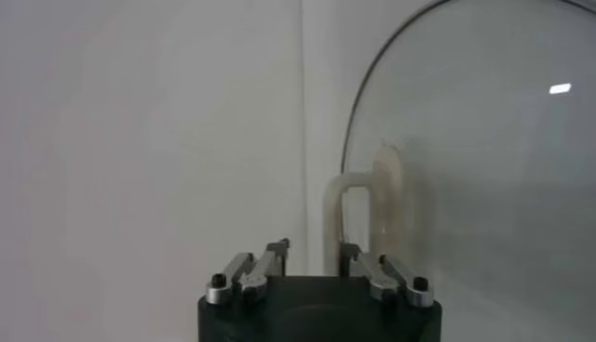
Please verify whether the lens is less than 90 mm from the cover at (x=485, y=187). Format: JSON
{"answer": false}
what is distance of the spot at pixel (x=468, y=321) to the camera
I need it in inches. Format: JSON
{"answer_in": 7.0}
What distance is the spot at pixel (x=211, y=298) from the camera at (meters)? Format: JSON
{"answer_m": 0.145}
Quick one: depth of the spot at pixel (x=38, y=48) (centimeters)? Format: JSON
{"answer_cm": 43.3}
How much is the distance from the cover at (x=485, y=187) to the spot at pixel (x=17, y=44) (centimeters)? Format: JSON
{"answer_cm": 59.4}
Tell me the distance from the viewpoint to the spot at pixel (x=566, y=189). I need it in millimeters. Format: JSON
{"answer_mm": 123}
